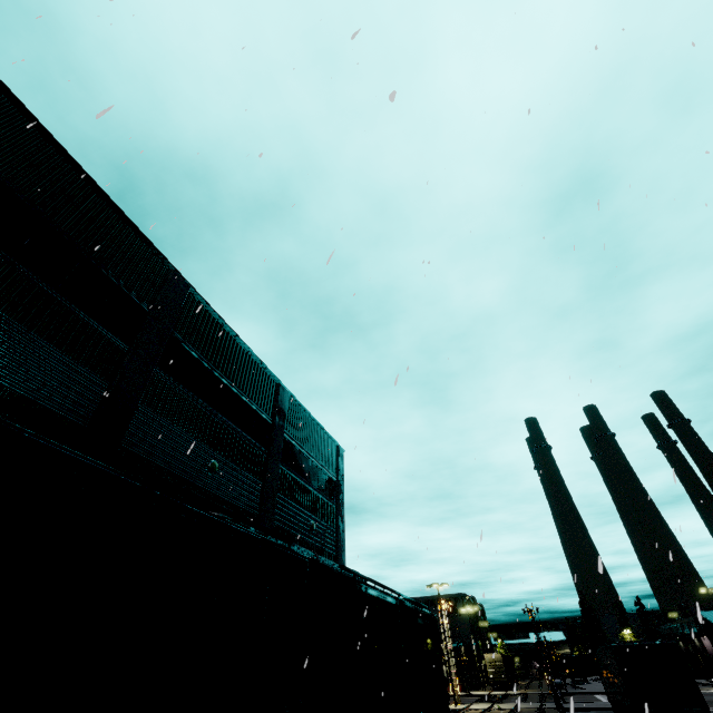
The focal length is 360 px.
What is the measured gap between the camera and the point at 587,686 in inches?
2093

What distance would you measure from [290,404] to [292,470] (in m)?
3.66

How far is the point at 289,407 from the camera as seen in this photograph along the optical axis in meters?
20.2

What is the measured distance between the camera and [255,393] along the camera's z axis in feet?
56.8

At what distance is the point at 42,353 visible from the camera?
29.0 feet

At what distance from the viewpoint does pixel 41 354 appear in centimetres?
881

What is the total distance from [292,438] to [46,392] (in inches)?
479

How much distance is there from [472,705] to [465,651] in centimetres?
5346

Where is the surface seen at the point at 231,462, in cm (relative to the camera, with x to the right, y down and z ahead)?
(-503, 427, 1432)

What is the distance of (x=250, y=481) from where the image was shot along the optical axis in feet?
49.6

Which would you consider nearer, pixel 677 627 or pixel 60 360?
pixel 60 360

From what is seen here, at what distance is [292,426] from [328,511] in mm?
5851

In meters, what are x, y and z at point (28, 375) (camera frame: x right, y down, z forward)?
(-7.74, 0.46, 8.41)

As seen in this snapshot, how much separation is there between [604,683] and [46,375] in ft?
120

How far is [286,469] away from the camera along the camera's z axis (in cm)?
1816

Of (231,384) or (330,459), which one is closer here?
(231,384)

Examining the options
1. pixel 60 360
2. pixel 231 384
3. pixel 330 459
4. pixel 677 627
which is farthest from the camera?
pixel 677 627

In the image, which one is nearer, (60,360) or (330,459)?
(60,360)

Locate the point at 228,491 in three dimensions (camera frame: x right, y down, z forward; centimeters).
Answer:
(-492, 522, 1376)

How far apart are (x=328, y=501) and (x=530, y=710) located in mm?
27617

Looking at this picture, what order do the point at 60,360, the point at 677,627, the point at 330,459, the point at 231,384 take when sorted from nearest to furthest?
1. the point at 60,360
2. the point at 231,384
3. the point at 330,459
4. the point at 677,627

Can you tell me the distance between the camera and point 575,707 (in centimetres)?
3027

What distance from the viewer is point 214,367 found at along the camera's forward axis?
49.0 feet
